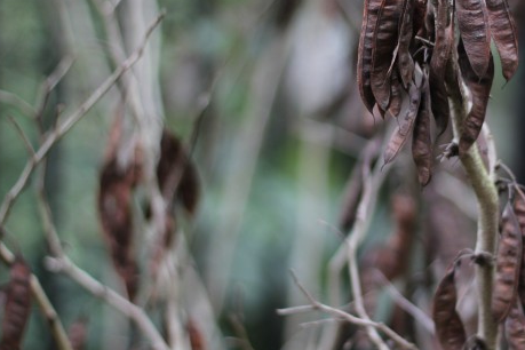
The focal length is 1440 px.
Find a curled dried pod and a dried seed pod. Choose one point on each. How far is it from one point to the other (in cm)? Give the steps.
Curled dried pod: at (507, 265), depth ≈ 77.9 cm
Dried seed pod: at (370, 32), depth ≈ 73.6 cm
Offset across the image ≈ 14.4 cm
Depth offset = 77.9 − 73.6 = 4.3 cm
Straight-line distance = √(offset across the image² + depth offset²) = √(14.4² + 4.3²) = 15.0 cm
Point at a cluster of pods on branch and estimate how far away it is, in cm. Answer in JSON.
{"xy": [434, 39], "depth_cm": 73.6}
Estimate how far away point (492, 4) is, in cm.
74.4
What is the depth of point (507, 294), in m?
0.78
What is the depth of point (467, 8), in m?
0.72
